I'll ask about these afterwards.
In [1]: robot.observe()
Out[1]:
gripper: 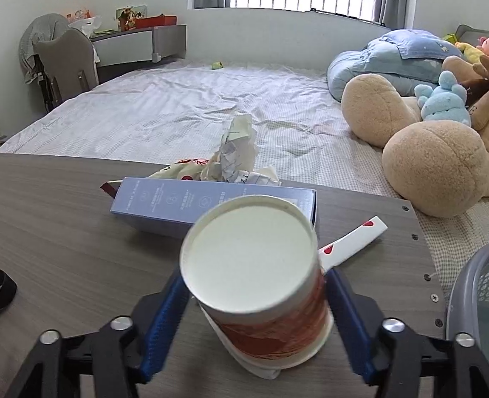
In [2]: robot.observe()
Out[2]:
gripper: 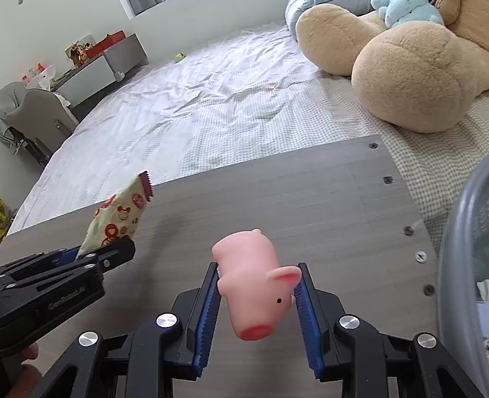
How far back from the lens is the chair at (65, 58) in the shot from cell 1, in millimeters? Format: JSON {"answer_mm": 1049}
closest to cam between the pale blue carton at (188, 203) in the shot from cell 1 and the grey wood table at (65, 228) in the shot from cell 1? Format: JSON {"answer": "pale blue carton"}
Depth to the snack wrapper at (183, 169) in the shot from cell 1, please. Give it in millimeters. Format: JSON {"answer_mm": 235}
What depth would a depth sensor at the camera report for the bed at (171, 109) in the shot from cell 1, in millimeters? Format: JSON {"answer_mm": 760}
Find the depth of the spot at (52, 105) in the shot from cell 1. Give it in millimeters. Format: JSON {"answer_mm": 1304}
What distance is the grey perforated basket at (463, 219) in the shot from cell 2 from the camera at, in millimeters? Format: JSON {"answer_mm": 118}
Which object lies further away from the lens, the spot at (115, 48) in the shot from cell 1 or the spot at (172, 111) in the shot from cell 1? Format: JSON {"answer": "spot at (115, 48) in the shot from cell 1"}
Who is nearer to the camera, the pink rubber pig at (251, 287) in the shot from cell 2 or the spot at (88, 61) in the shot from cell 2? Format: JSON {"answer": "pink rubber pig at (251, 287) in the shot from cell 2"}
